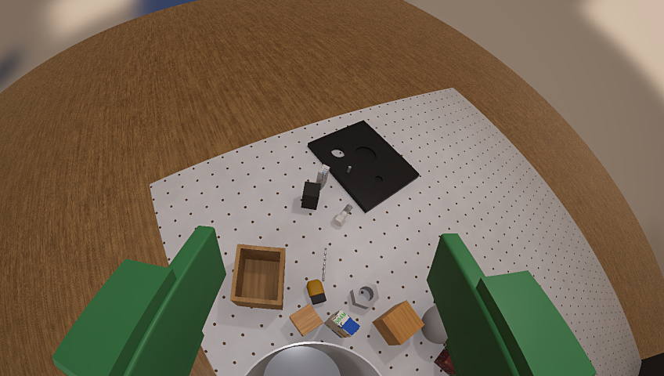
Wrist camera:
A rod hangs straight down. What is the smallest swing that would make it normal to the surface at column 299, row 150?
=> about 0 degrees
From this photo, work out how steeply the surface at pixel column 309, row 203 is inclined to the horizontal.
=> about 90 degrees
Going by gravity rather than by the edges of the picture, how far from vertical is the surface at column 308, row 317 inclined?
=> about 90 degrees
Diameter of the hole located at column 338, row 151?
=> about 3 centimetres
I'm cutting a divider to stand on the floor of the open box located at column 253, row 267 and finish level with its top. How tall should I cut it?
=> about 5 centimetres
